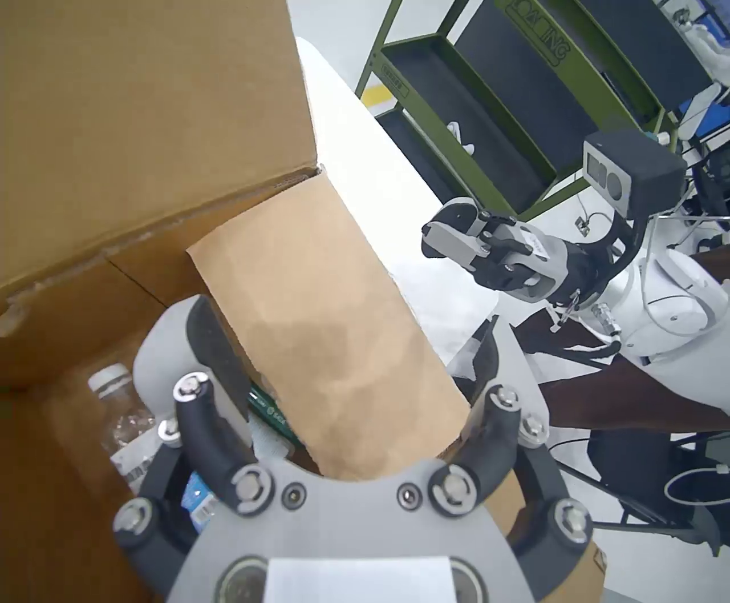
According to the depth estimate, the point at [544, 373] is one thousand two hundred forty-seven millimetres from the camera.
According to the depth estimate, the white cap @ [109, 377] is two hundred forty-four millimetres from the camera.
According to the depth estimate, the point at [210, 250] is one hundred ninety-five millimetres from the camera.
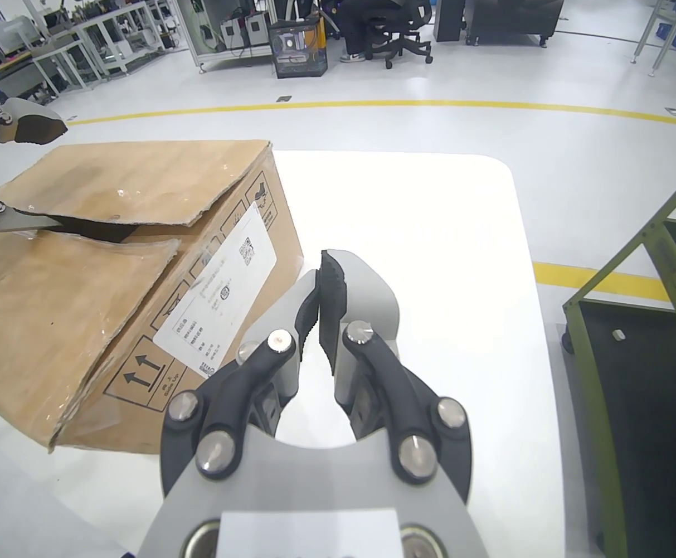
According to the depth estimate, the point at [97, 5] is two thousand eight hundred ninety millimetres from the camera.
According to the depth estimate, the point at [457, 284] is three hundred twelve millimetres from the camera.
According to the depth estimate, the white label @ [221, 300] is one hundred ninety-six millimetres from the camera.
